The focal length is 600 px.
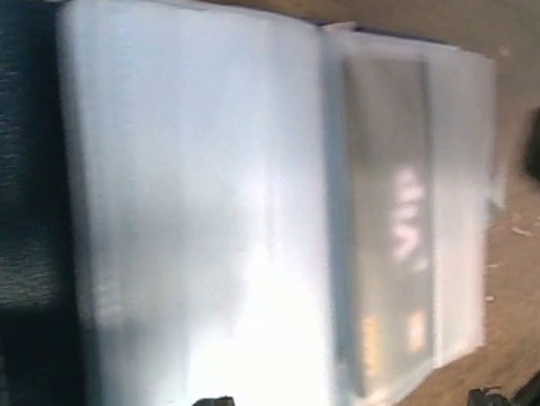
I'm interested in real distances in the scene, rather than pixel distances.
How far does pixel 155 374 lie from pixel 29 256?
0.102 feet

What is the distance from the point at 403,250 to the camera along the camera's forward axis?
161 millimetres

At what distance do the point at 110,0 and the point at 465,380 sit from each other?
0.194 meters

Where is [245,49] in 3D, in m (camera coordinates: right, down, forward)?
(-0.004, -0.029, 0.114)

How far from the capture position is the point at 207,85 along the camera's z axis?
0.357 feet

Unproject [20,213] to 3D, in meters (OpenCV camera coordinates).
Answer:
(-0.037, 0.002, 0.094)

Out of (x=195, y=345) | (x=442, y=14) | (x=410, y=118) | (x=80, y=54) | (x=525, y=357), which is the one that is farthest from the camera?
(x=525, y=357)

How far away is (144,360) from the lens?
0.357ft

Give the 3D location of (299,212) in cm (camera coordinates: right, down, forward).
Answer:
(0.6, 0.2, 12.8)

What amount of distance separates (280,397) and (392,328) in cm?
4.3

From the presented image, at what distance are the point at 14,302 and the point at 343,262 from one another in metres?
0.072

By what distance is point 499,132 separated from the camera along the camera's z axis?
0.244 m

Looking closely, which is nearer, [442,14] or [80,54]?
[80,54]

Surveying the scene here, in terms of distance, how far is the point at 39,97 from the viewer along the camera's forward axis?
95 millimetres

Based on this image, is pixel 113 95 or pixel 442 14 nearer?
pixel 113 95

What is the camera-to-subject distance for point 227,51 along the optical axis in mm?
111

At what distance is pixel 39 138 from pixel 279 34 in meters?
0.050

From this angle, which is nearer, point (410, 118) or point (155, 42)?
point (155, 42)

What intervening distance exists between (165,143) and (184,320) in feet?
0.107

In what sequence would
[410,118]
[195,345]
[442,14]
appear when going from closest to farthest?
[195,345], [410,118], [442,14]

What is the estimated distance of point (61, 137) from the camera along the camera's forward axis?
97 millimetres

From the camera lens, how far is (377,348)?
153 mm

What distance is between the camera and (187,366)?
0.114 m
